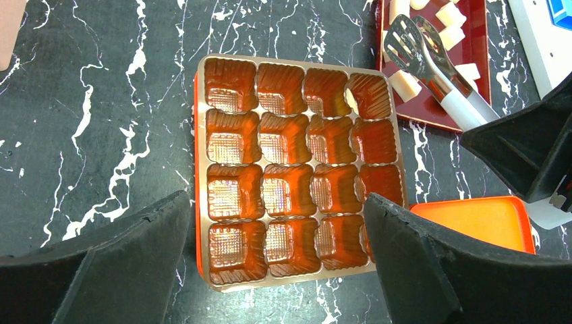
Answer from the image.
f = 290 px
the dark red tray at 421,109 axial distance ahead of gripper (millimeters): 202
the orange compartmented box at 299,148 side relative to gripper (left/right): right
the orange compartmented box at 299,148 approach depth from fingertips (millimeters): 106
the dark red tray left/right of gripper: right
